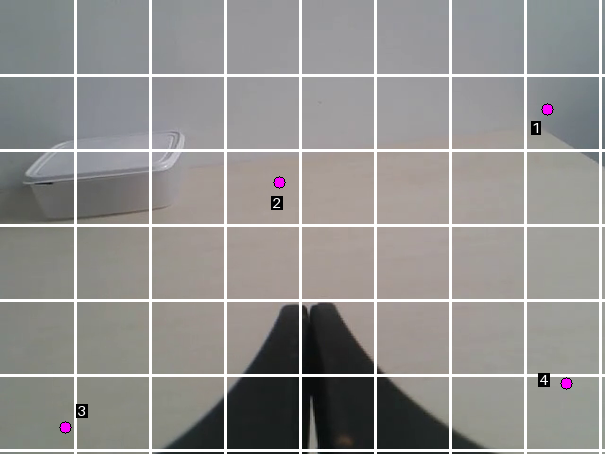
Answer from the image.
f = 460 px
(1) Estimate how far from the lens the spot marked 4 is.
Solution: ~33.2 cm.
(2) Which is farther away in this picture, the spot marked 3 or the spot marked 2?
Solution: The spot marked 2.
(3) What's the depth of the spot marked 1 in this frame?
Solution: ~73.4 cm.
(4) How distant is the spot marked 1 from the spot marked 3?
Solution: ~75.0 cm.
